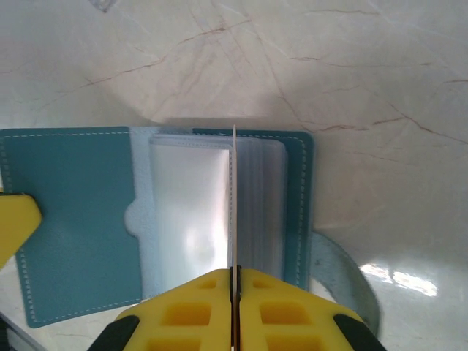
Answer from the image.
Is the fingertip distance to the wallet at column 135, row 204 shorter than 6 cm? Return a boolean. False
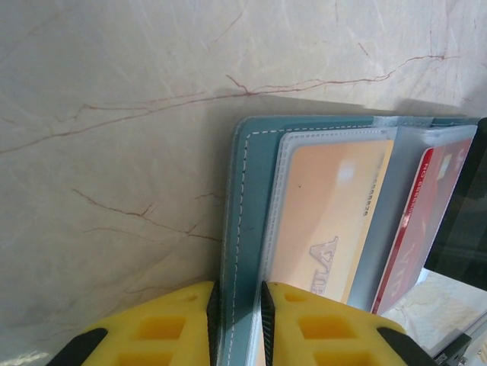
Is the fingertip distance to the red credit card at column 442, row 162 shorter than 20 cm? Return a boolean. True
